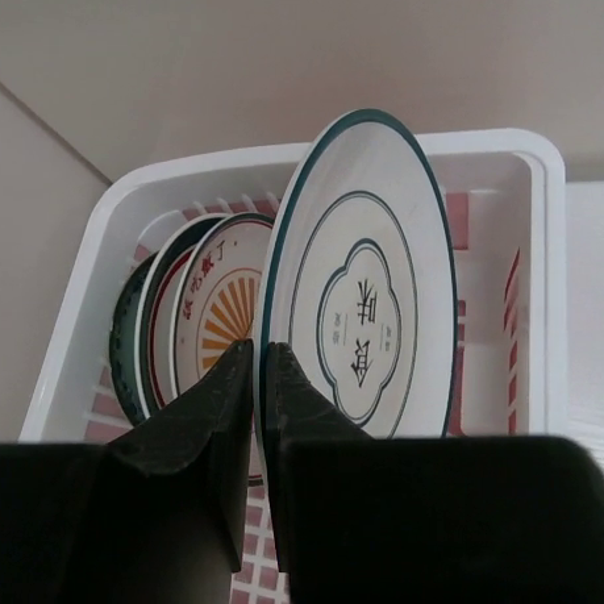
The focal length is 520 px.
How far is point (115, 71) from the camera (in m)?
0.417
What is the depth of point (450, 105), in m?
0.384
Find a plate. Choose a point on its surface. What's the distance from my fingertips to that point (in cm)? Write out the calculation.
Where the fingertips would meet: pixel (258, 351), depth ≈ 14.9 cm
Plate: pixel (153, 379), depth ≈ 29.5 cm
Forward = object depth − fingertip depth = 29.5 − 14.9 = 14.6 cm
Right of the fingertips ≈ -6.6 cm
Down from the fingertips ≈ 3.2 cm
Straight-line distance = √(forward² + right² + down²) = √(14.6² + (-6.6)² + 3.2²) = 16.3 cm
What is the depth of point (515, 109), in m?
0.374
